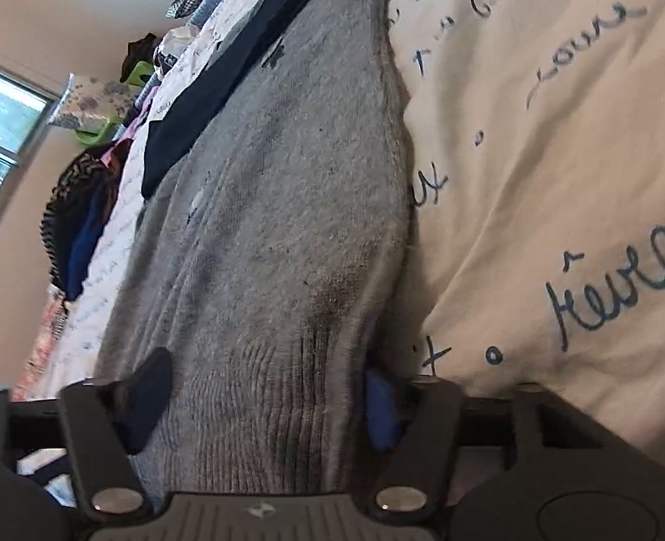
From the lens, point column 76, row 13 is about 252.0 centimeters away.
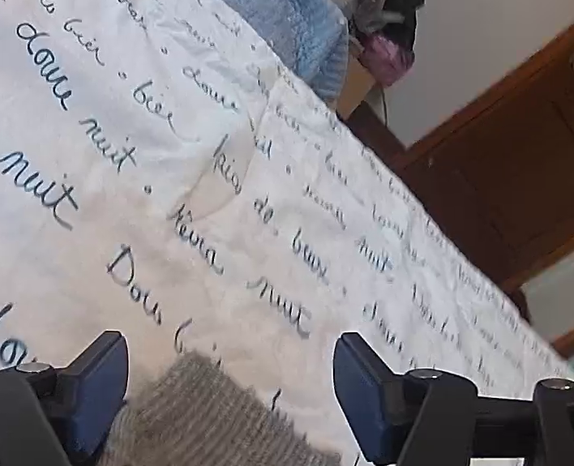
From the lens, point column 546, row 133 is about 235.7 centimeters away.
